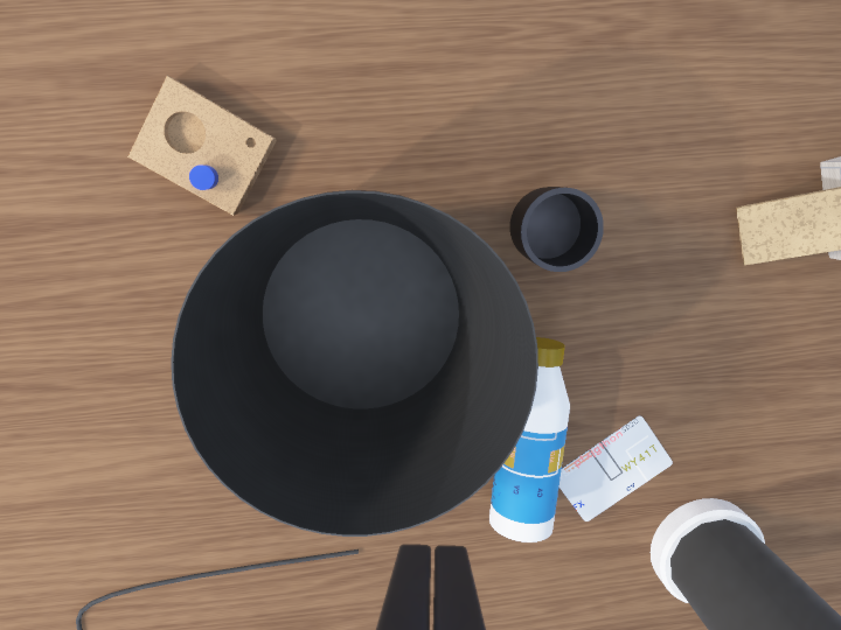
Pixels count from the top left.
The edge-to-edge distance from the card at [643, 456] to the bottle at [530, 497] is 1.3 cm.
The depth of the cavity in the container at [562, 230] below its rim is 3.2 cm.
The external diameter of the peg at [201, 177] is 1.5 cm.
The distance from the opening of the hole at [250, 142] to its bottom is 0.4 cm.
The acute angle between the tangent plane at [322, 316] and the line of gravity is 90 degrees.
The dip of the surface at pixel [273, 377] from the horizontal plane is 69 degrees.
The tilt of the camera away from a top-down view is 15 degrees.
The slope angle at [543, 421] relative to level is 2 degrees.
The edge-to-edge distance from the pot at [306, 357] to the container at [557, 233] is 3.8 cm.
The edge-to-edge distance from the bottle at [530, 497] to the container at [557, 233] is 5.3 cm.
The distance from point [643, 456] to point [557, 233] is 19.7 cm.
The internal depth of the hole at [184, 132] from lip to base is 0.8 cm.
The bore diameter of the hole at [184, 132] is 2.6 cm.
